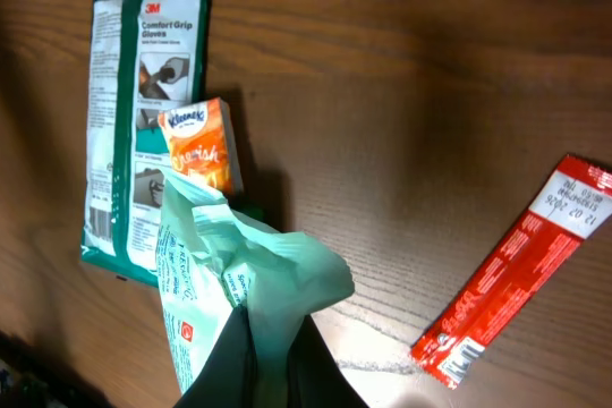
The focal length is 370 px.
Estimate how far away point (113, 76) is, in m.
0.335
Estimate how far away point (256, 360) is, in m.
0.080
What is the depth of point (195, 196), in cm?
13.0
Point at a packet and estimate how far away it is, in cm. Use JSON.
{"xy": [583, 194], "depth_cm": 19.5}
